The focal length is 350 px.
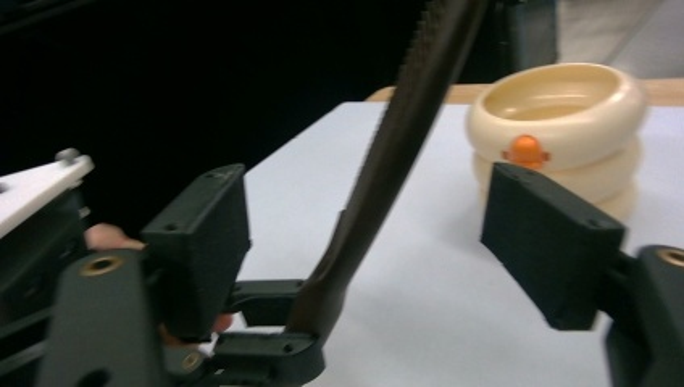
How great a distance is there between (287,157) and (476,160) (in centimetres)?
32.7

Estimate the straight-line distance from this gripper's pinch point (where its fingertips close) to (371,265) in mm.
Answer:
193

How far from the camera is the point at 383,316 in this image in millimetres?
251

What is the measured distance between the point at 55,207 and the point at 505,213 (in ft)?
0.55

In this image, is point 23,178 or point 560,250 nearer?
point 560,250

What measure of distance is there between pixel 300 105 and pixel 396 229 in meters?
1.11

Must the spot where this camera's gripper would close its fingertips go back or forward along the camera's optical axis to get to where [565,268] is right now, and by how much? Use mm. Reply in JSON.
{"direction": "back", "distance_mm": 34}

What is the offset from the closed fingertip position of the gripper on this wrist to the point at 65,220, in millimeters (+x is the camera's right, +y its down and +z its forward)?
(-119, 4, 27)

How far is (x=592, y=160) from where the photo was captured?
0.659 feet

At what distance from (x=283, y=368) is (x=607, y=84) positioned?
249mm

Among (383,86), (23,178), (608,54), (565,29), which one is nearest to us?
(23,178)

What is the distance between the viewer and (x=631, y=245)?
227mm

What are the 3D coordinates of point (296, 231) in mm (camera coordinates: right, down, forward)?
(-48, 41, 373)

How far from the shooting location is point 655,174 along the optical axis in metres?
0.27

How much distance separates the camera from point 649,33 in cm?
190.4

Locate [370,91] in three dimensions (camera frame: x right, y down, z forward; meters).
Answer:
(0.127, -0.453, 1.558)

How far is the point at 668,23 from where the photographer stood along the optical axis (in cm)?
190.5

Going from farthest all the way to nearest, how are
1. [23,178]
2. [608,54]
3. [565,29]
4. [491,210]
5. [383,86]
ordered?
[565,29], [608,54], [383,86], [23,178], [491,210]

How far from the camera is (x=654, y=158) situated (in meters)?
0.28

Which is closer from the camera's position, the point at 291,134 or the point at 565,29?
the point at 291,134

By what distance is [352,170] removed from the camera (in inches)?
17.03

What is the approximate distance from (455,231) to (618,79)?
0.487ft

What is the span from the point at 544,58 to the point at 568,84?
6.183ft

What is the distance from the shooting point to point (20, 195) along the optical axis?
124 mm

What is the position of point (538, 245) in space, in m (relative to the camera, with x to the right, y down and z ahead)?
(0.048, 0.013, 0.086)

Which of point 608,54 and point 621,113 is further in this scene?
point 608,54

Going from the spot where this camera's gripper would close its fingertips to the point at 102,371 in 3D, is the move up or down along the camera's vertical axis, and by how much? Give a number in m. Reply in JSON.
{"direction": "down", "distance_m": 0.017}
